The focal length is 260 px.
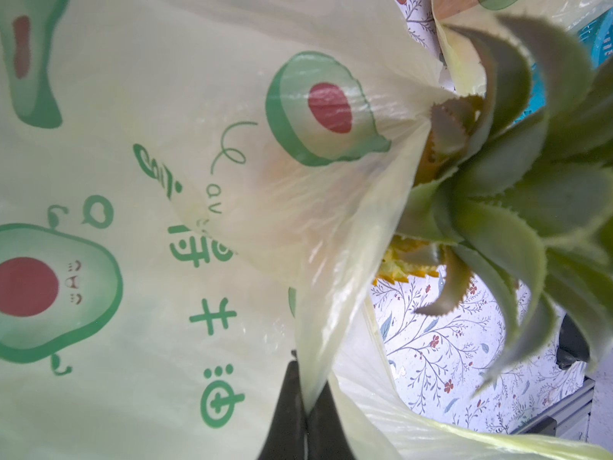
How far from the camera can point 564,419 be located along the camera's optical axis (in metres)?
0.490

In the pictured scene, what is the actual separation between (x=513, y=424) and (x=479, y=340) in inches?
7.71

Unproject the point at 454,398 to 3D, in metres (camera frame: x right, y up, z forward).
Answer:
(0.194, -0.206, 0.332)

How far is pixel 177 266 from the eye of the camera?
189 mm

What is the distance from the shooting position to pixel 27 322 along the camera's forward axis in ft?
0.513

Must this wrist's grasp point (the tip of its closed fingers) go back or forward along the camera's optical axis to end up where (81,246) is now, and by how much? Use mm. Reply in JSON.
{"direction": "forward", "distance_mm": 70}

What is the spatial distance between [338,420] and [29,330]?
0.645 ft

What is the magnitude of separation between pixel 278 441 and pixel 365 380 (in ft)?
0.782

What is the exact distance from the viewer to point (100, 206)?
169 mm

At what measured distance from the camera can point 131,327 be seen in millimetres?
179

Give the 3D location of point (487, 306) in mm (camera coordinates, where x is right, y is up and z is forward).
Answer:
(245, -97, 344)

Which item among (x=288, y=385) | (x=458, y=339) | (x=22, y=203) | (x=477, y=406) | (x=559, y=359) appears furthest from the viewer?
(x=559, y=359)

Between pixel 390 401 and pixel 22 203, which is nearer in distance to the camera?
pixel 22 203

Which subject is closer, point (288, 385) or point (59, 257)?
point (288, 385)

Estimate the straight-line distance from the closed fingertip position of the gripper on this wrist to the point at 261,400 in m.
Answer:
0.145

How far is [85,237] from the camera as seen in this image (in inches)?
6.56

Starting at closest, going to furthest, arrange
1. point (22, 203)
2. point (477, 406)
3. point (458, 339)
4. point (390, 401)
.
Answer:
point (22, 203), point (390, 401), point (458, 339), point (477, 406)

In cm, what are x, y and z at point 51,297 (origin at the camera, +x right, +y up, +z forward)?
(-15.7, -3.9, 16.1)

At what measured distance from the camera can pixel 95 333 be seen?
0.171 metres

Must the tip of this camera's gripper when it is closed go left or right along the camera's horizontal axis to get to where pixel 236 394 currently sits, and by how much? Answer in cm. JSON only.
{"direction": "left", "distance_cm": 5.7}

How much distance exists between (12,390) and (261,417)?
6.19 inches

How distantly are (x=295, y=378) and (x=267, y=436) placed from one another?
0.020 metres

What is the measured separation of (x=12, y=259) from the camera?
5.95 inches

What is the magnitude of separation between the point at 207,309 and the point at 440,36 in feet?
1.046

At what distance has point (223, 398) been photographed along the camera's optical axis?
7.90 inches

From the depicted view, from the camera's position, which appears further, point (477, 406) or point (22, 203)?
point (477, 406)

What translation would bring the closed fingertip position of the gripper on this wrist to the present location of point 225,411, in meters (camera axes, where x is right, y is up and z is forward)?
(-0.064, -0.082, 0.106)
